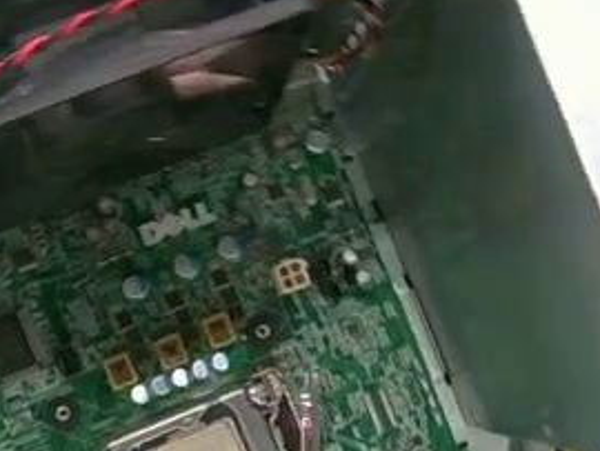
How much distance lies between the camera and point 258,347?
0.308 meters

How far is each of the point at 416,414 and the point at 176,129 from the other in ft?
0.472

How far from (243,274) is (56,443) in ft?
0.288

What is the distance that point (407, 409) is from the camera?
314 millimetres

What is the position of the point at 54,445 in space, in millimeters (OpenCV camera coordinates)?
(-85, 76, 294)

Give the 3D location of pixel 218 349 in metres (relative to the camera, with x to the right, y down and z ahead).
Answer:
(-0.029, 0.044, 0.306)

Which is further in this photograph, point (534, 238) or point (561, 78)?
point (534, 238)

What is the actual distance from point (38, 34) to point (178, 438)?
0.166 metres

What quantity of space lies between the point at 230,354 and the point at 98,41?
0.159 meters

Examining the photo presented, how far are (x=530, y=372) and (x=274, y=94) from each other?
0.105m

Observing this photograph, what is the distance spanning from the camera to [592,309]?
0.201 m

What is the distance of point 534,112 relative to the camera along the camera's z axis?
196mm

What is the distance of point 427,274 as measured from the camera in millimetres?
306

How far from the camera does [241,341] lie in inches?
12.11

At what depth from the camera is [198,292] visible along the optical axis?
0.309 meters

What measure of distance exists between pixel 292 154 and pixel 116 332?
8.9cm

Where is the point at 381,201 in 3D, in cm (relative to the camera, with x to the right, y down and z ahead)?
(2.9, -0.8, 32.6)

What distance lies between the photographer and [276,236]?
31.7cm

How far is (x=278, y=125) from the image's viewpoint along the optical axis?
32.3 centimetres
